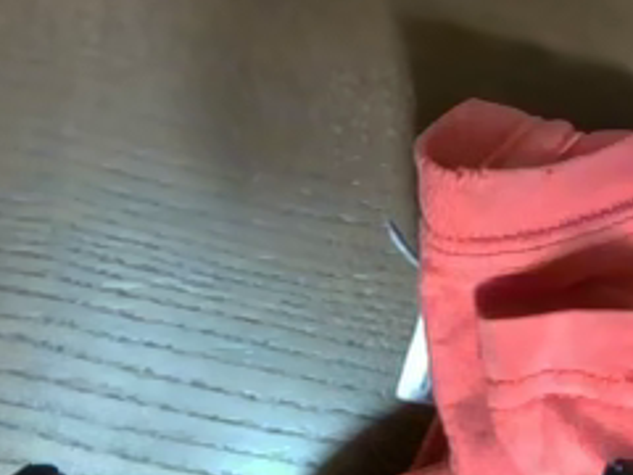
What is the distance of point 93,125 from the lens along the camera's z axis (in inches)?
7.63

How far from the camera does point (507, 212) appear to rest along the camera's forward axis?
18.0 centimetres

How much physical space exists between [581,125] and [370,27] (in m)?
0.055

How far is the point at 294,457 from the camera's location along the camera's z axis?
210mm

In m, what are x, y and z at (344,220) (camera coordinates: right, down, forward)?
(0.007, -0.004, 0.201)

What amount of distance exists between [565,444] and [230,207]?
0.090 meters

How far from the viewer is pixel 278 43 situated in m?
0.192

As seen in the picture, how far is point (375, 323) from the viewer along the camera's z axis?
20.5 centimetres

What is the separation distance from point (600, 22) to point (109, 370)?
0.141 m

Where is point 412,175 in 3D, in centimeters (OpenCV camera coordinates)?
(2.3, -1.5, 20.0)

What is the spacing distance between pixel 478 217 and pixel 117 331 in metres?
0.088

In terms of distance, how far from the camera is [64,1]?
188 mm

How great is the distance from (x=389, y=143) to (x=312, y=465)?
0.264 ft

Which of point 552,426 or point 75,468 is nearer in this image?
point 552,426

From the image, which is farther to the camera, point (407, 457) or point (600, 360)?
point (407, 457)

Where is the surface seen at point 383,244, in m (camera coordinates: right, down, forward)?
(0.016, 0.001, 0.202)

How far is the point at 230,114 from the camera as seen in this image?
0.639 ft

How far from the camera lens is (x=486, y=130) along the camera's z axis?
0.187m

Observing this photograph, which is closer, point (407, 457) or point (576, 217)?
point (576, 217)

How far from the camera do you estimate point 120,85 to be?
192 millimetres
